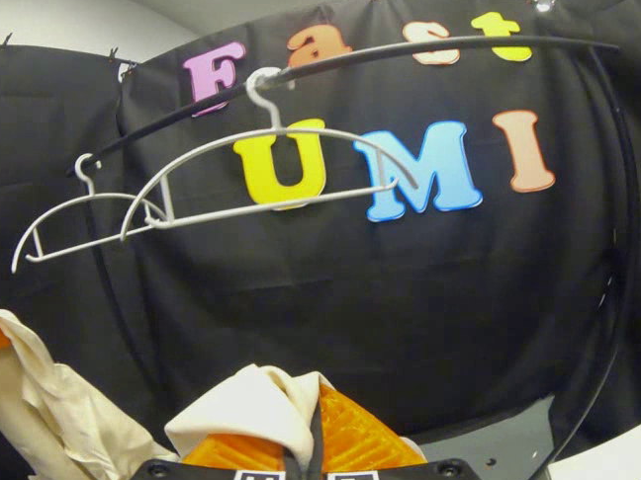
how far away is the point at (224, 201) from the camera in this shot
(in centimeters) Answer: 100.1 cm.
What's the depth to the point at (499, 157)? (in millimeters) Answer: 840 mm.
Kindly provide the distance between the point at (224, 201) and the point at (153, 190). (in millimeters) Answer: 270 mm.
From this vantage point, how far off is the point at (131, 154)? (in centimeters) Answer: 99.1 cm.
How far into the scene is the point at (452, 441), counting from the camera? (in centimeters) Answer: 92.4 cm.
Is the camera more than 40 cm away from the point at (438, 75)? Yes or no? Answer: Yes.
